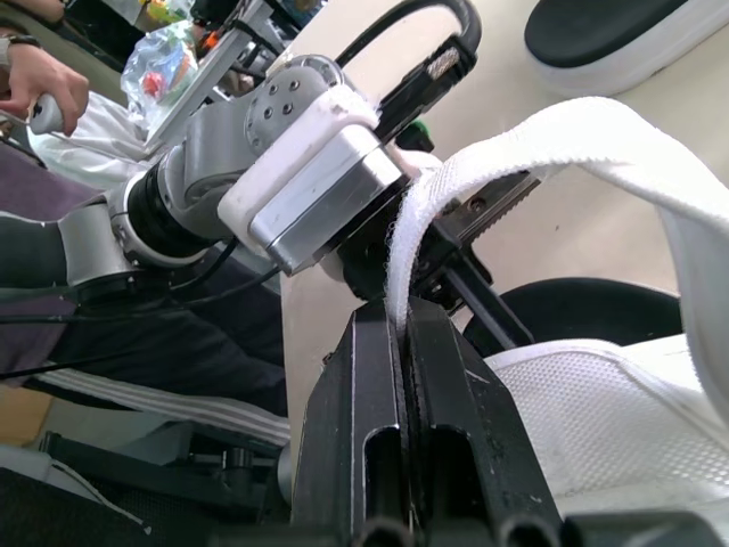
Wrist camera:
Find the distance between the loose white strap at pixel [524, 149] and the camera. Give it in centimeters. 7.5 cm, roughly.
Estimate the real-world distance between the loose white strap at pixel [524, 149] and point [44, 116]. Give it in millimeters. My estimate is 642 mm.
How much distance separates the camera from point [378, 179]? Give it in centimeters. About 11.8 cm from the camera.
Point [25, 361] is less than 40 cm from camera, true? no
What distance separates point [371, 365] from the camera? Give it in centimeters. Close to 6.9 cm.
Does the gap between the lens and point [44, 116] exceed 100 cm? no
